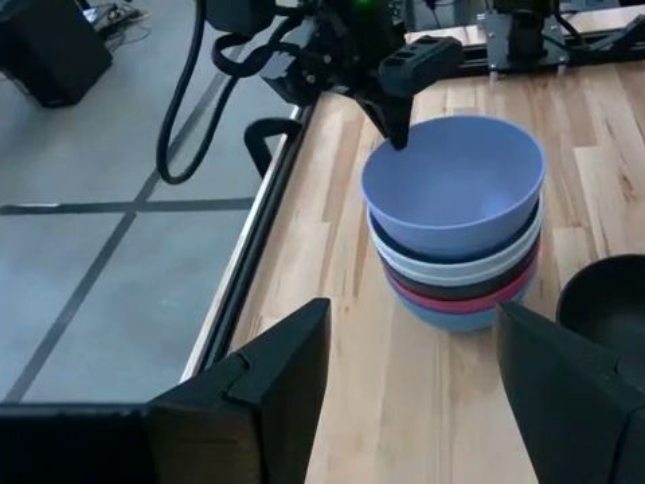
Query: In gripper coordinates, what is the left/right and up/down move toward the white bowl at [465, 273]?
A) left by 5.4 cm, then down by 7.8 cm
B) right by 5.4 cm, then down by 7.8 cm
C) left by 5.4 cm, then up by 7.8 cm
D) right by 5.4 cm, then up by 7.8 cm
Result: B
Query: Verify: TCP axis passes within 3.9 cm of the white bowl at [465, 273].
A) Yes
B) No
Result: B
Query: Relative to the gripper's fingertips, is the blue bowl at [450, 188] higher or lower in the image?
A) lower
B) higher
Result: B
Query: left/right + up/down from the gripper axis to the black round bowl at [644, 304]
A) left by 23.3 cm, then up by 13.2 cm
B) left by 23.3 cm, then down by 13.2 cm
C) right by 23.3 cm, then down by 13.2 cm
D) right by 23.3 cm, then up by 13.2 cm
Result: C
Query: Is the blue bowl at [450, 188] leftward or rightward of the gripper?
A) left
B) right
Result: B
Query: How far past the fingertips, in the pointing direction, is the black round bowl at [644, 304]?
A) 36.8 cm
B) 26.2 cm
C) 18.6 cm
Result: B
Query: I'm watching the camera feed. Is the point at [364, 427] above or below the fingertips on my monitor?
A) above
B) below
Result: B
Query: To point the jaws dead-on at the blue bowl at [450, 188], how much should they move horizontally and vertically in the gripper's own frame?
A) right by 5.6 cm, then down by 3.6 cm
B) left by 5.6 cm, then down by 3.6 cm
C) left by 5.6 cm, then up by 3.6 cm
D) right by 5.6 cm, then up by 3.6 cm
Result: A
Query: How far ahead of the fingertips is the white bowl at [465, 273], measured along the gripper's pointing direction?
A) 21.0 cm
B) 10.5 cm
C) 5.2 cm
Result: A
